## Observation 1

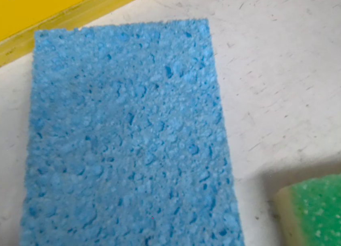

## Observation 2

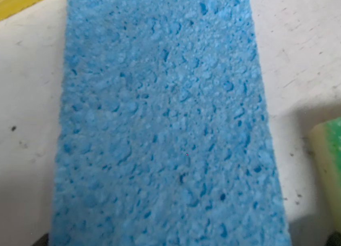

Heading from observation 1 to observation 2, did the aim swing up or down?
down

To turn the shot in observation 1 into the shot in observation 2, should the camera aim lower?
yes

